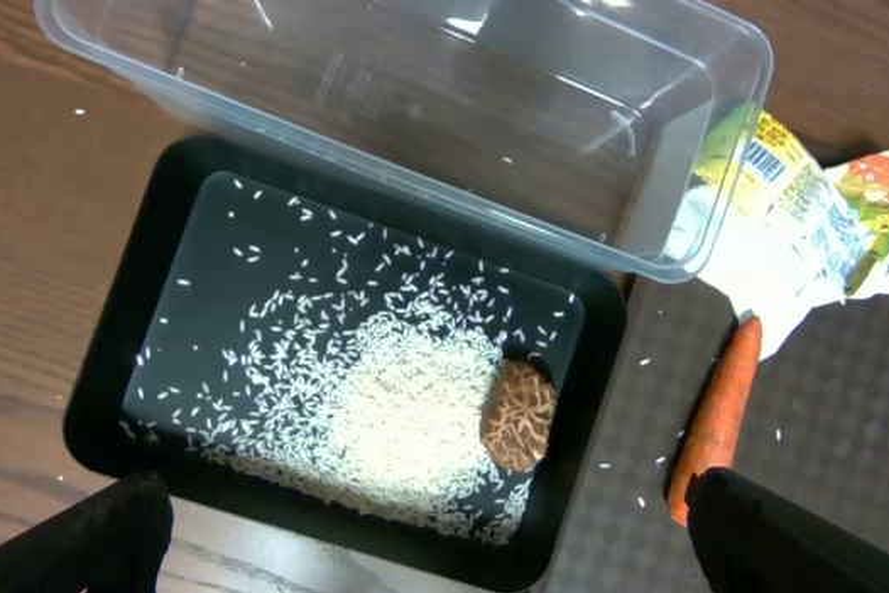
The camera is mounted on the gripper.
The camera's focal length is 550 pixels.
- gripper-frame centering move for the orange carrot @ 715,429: 172 millimeters right, 142 millimeters down
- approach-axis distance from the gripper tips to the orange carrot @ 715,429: 194 millimeters
